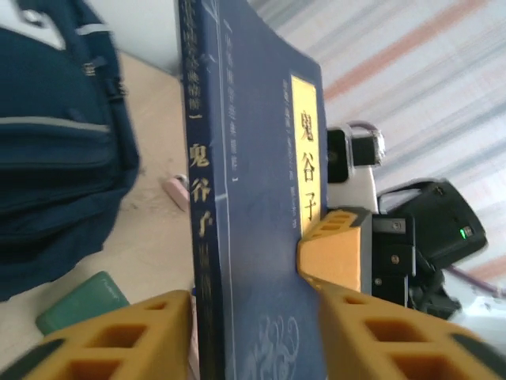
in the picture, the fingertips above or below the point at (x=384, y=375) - Above
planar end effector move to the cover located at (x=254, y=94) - Left by 0.1 centimeters, up by 5.4 centimeters
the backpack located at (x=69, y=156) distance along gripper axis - 19.8 centimeters
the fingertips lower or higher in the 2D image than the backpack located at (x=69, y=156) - Lower
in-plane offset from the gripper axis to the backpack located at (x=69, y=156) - Left by 17.3 centimeters, down by 2.6 centimeters
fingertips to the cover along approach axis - 4.3 centimeters
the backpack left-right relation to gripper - Left
